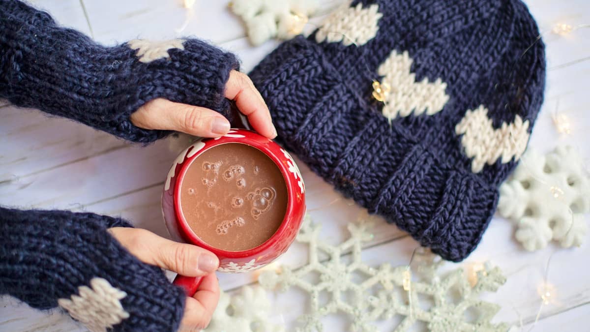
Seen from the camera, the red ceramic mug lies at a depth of 48.5 cm.
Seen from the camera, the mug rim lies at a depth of 49.5 cm.
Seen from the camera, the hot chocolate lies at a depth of 49.4 cm.
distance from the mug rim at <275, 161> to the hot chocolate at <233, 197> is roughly 3.9 cm
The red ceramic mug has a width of 10.0 cm.
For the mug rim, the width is 8.8 cm.
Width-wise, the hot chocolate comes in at 7.6 cm.
